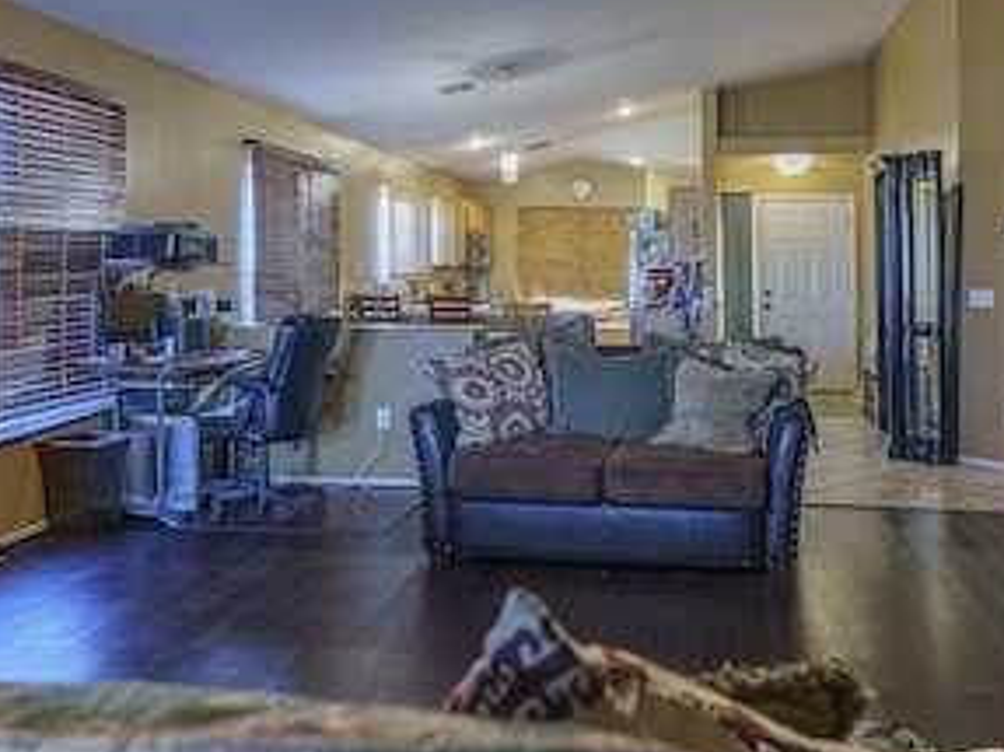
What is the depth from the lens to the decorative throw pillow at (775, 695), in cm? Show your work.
Edge pixels: (715, 667), (851, 733)
Physical size across the line of sight ≈ 13.9 cm
Size in the image = sqrt((851 - 715)^2 + (733 - 667)^2) = 151 px
Focal length ≈ 1130 px
Distance = focal length * physical size / size in the image = 1130 * 13.9 / 151 = 104.0 cm
